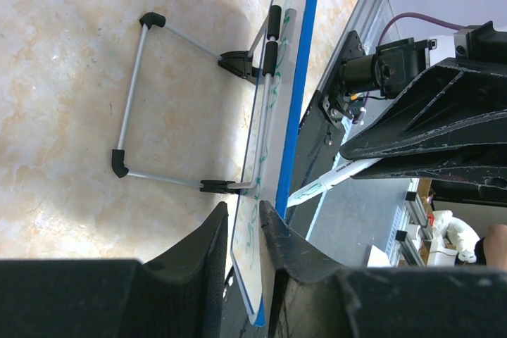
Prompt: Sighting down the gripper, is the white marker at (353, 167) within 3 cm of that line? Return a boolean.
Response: False

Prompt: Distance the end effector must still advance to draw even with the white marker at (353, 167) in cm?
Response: 4.1 cm.

